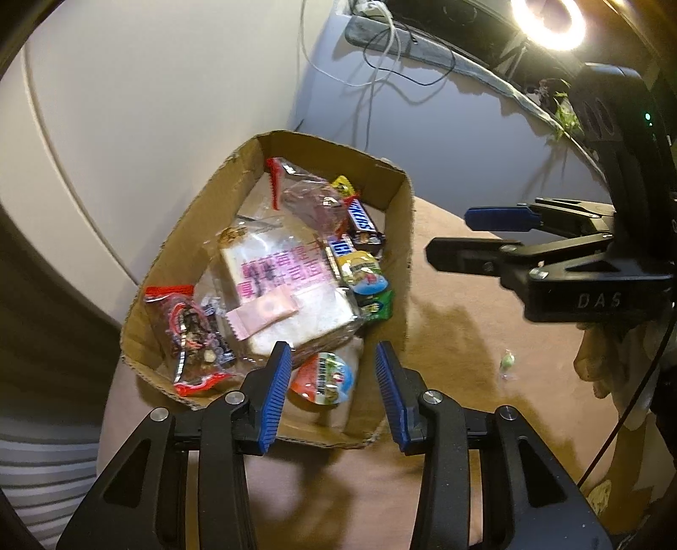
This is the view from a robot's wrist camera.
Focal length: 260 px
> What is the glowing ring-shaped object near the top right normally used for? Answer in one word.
Lighting
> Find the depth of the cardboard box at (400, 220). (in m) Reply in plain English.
0.24 metres from the camera.
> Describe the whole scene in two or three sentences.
An open cardboard box holding assorted wrapped snacks and sweets sits on a tan surface. Black gripper jaws with blue tips reach in from the bottom, and another black gripper device is visible at the right with a hand by it. A glowing ring light and some cables are in the background.
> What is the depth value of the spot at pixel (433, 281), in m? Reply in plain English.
Depth: 0.27 metres.
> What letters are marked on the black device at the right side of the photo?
DAS
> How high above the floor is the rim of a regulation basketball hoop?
10 feet (about 3.05 metres)
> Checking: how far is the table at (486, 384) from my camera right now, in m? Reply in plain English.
0.22 metres.
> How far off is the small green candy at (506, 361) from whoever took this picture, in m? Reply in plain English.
Close to 0.24 metres.
